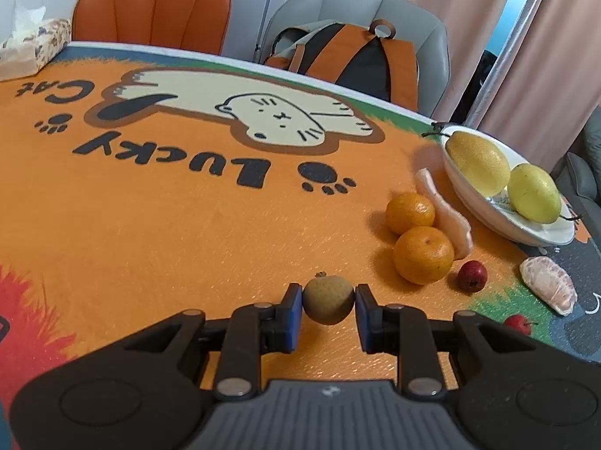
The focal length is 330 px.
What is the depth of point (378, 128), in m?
0.405
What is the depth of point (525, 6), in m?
1.147
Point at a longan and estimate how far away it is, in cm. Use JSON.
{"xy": [328, 301], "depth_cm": 14.2}
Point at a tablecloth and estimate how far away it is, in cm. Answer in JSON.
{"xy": [157, 229], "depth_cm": 19.8}
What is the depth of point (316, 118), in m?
0.375
